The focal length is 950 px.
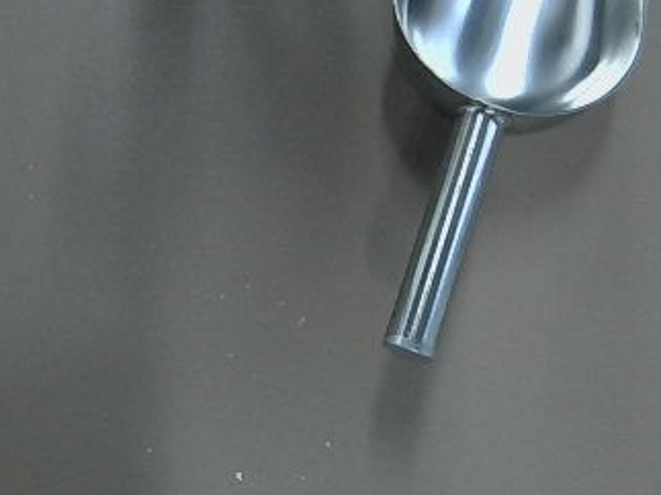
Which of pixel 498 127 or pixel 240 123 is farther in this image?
pixel 240 123

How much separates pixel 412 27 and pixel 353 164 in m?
0.06

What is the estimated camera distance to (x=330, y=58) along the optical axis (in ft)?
1.29

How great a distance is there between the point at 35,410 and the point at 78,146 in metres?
0.11

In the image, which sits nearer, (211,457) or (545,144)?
(211,457)

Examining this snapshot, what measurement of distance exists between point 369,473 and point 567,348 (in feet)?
0.31

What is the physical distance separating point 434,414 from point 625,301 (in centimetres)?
9.0

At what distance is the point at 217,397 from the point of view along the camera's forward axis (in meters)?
0.37

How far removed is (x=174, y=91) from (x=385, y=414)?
156mm

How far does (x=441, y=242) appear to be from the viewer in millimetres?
335

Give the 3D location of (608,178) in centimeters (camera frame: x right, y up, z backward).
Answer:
(11.3, 2.8, -39.7)

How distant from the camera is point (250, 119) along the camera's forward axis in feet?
1.27

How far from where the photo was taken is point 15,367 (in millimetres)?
366

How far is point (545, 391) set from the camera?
1.260 feet

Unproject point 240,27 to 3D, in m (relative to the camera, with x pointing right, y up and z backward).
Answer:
(-0.038, 0.092, -0.391)

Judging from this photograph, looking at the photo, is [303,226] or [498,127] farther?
[303,226]

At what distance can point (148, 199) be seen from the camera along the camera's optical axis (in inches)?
14.90

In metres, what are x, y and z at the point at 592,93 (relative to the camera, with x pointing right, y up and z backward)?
(0.096, 0.057, -0.358)

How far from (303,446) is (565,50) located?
185 millimetres

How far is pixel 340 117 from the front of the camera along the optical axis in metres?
0.39

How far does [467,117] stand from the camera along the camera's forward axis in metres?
0.35
